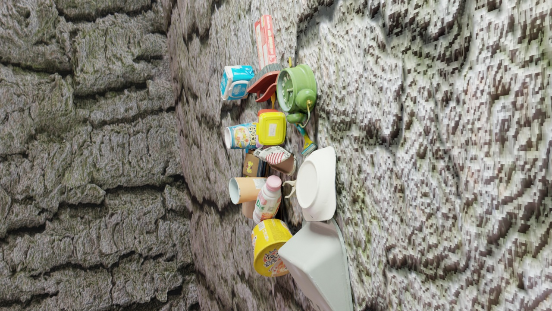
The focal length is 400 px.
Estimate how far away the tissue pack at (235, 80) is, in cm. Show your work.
Opposite edges: (237, 65), (237, 99)
Physical size parallel to the image plane ≈ 11.2 cm
Size in the image = 99 - 65 = 34 px
Distance = focal length * physical size / size in the image = 400 * 11.2 / 34 = 131.8 cm
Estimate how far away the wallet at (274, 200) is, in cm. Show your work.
Opposite edges: (273, 175), (273, 218)
Physical size parallel to the image plane ≈ 12.9 cm
Size in the image = 218 - 175 = 43 px
Distance = focal length * physical size / size in the image = 400 * 12.9 / 43 = 120.0 cm
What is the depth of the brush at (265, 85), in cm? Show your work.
Opposite edges: (277, 63), (249, 93)
Physical size parallel to the image plane ≈ 11.2 cm
Size in the image = sqrt((277 - 249)^2 + (93 - 63)^2) = 41 px
Distance = focal length * physical size / size in the image = 400 * 11.2 / 41 = 109.3 cm
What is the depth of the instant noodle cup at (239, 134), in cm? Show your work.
Opposite edges: (224, 135), (255, 135)
Physical size parallel to the image plane ≈ 10.1 cm
Size in the image = 255 - 224 = 31 px
Distance = focal length * physical size / size in the image = 400 * 10.1 / 31 = 130.3 cm
